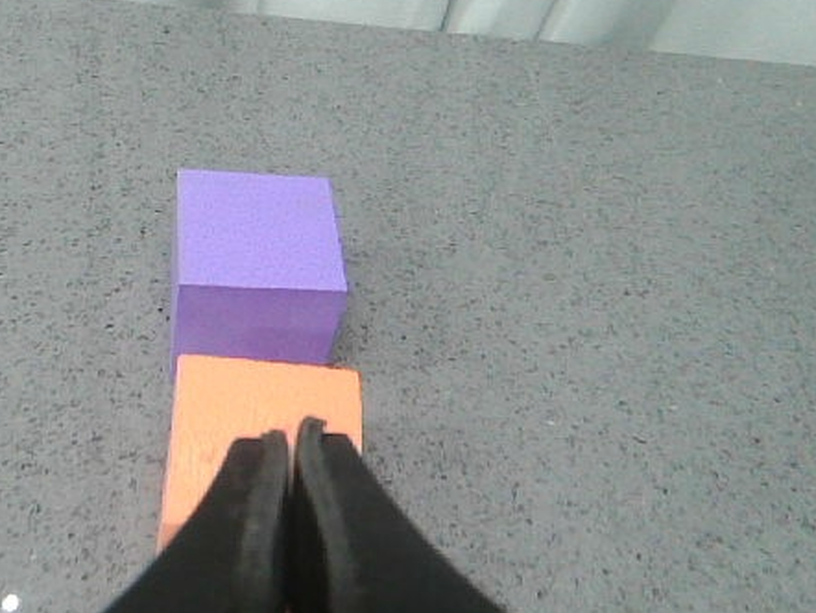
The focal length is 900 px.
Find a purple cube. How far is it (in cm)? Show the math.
Location: (261, 290)
Edge pixels: (174, 266), (342, 266)
Size in pixels = 342 - 174 = 168 px
Actual size ≈ 6.1 cm
Distance = focal length * actual size / size in pixels = 900 * 6.1 / 168 = 32.7 cm
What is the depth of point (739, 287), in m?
0.445
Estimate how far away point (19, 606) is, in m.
0.290
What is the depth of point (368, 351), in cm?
38.2
